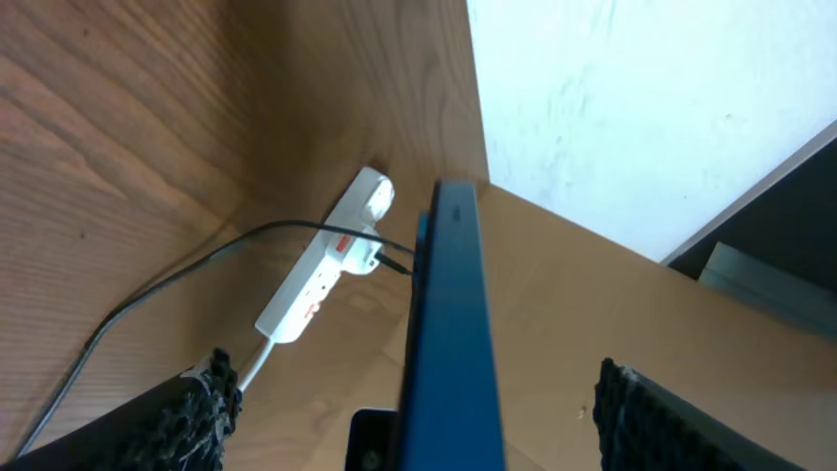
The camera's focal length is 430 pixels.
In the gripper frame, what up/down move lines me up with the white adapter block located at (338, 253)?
Down: 0.128 metres
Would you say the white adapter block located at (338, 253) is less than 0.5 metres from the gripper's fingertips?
Yes
